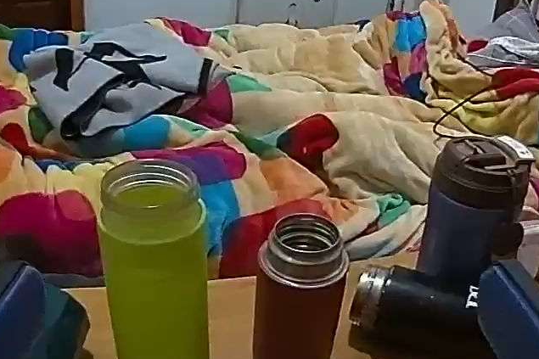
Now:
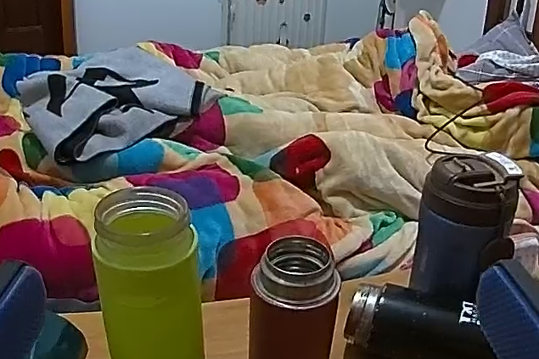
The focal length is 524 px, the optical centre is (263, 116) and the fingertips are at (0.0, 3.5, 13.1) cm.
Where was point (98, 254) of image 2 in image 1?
[104, 226]
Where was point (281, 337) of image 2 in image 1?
[286, 317]
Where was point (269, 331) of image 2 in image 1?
[274, 310]
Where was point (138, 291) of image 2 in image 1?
[143, 265]
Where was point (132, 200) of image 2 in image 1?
[139, 173]
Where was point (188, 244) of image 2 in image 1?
[196, 218]
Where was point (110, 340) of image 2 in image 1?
[113, 315]
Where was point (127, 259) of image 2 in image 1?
[133, 231]
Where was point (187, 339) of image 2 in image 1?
[191, 317]
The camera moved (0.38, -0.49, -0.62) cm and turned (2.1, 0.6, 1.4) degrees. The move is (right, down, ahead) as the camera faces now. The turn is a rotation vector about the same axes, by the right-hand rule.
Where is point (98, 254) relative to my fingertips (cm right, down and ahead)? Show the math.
In image 1: (104, 226)
Lens distortion: too large to triangulate
Estimated depth ≈ 27.2 cm
Right of the camera ≈ -9.1 cm
Down from the camera ≈ 7.6 cm
From the fingertips = (right, down, depth) − fingertips = (-9.1, 7.6, 27.2) − (0.0, 3.5, 13.1) = (-9.1, 4.1, 14.1) cm
Would closing now pinch that exact spot? no
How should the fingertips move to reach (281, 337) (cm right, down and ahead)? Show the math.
In image 1: (286, 317)
Lens distortion: too large to triangulate
Estimated depth ≈ 32.9 cm
Right of the camera ≈ 1.2 cm
Down from the camera ≈ 14.8 cm
From the fingertips = (right, down, depth) − fingertips = (1.2, 14.8, 32.9) − (0.0, 3.5, 13.1) = (1.2, 11.3, 19.8) cm
Would closing now pinch that exact spot? no
